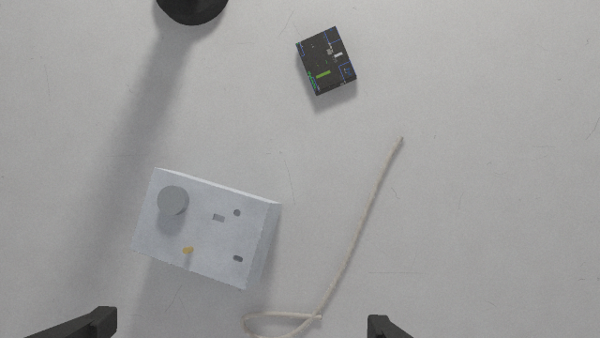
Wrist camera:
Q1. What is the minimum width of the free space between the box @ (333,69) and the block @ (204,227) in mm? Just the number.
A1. 123

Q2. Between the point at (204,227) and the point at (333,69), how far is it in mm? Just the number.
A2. 210

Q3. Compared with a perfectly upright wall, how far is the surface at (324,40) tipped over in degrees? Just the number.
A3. 90

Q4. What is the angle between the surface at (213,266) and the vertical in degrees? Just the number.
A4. 90

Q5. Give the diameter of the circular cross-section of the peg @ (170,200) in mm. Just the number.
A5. 29

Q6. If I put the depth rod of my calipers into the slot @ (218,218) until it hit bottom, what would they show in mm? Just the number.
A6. 3

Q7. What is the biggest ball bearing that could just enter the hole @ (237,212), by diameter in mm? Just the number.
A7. 7

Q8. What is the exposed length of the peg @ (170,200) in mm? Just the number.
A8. 11

